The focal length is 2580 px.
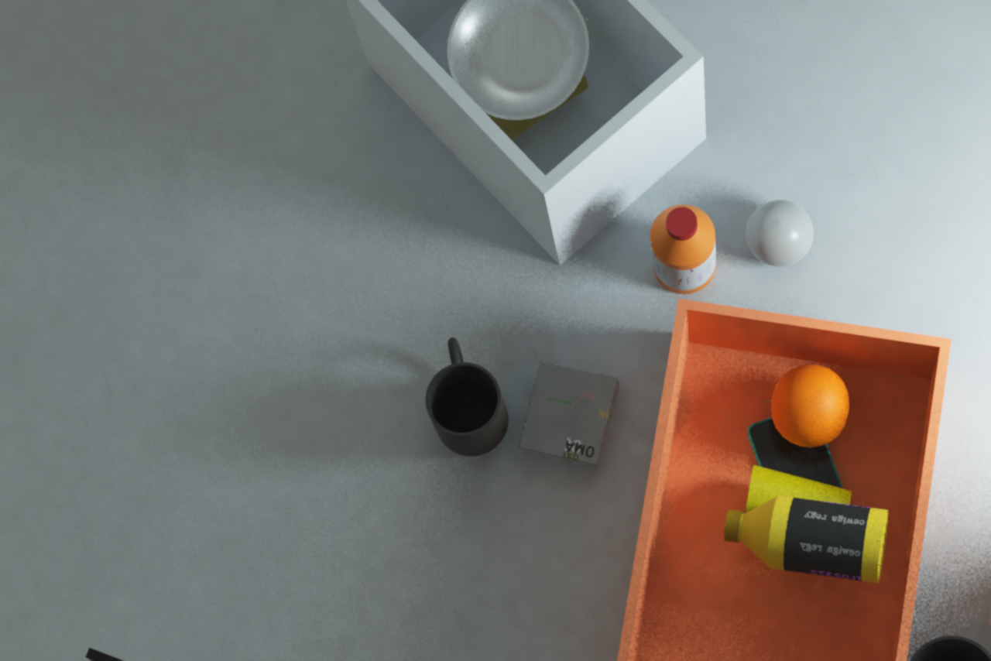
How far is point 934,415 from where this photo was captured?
241.2 cm

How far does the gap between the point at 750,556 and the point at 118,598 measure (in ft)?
2.052

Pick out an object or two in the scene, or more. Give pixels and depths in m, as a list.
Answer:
- bowl (518, 54): 2.519 m
- ball (780, 233): 2.532 m

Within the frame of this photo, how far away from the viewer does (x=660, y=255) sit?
250.4 cm

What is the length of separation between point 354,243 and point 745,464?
45.9 cm

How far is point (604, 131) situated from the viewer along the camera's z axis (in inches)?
95.00

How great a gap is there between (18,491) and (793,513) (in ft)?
2.569

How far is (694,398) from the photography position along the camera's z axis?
2558 millimetres

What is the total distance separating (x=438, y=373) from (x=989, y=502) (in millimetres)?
549

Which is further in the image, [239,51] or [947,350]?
[239,51]

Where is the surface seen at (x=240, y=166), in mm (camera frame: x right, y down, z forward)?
(-264, -170, 2673)

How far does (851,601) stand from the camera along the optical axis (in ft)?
8.163

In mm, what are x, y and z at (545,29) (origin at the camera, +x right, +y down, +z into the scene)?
(49, -293, 2515)

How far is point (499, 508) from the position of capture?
2548mm

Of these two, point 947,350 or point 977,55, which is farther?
point 977,55

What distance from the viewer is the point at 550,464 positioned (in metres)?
2.555

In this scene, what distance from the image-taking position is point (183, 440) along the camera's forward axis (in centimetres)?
259.6
